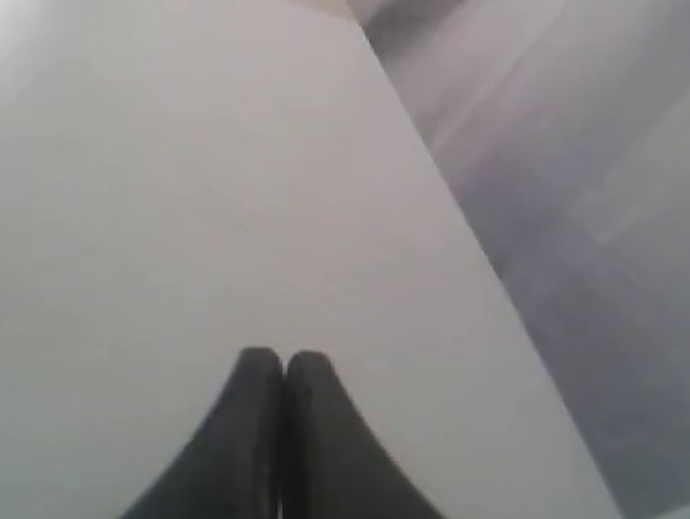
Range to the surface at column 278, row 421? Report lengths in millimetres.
~99 mm
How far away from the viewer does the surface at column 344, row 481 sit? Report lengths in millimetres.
~83 mm
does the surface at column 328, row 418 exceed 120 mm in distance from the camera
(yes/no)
no
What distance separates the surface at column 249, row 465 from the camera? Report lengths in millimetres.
~85 mm
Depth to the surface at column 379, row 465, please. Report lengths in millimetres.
~88 mm
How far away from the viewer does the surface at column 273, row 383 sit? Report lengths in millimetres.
~107 mm
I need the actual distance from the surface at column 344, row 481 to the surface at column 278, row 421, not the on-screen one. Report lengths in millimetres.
~18 mm
